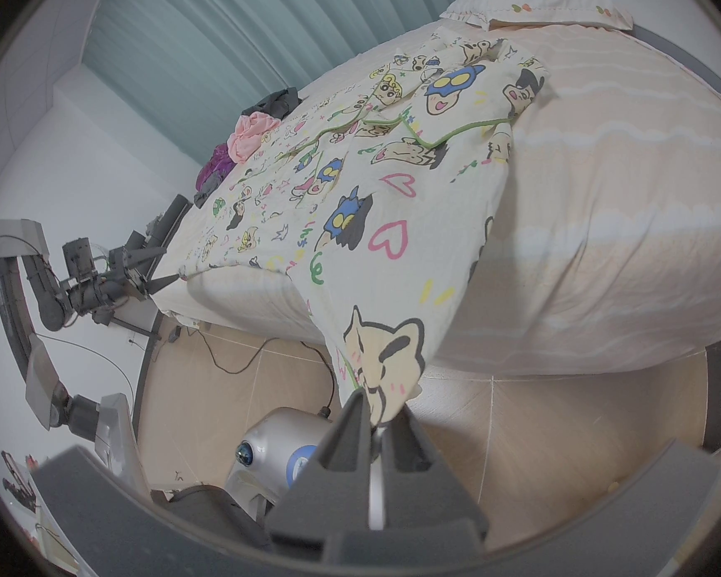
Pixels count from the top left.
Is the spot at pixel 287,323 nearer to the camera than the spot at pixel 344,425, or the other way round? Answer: spot at pixel 344,425
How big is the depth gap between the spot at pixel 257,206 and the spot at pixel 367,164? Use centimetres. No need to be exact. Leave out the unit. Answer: 13
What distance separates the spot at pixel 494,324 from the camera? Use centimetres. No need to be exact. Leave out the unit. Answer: 14
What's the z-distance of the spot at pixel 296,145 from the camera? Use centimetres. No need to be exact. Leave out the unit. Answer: 31
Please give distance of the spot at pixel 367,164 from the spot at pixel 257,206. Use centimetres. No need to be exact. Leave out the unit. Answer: 19
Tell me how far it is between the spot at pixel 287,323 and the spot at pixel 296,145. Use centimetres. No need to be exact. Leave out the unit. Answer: 29
